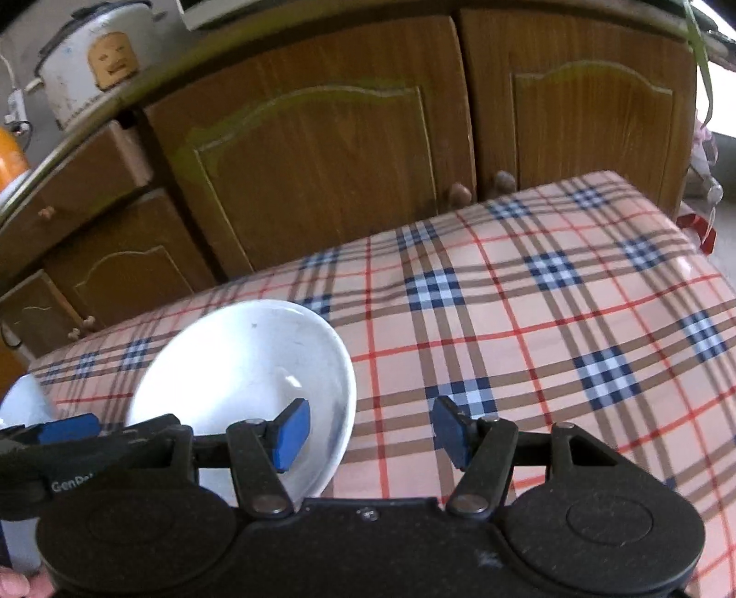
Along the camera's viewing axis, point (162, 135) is 31.5 centimeters out.
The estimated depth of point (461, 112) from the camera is 31.7 centimeters.
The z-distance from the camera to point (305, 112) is 31.8 centimeters.
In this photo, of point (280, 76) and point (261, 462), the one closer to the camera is point (261, 462).
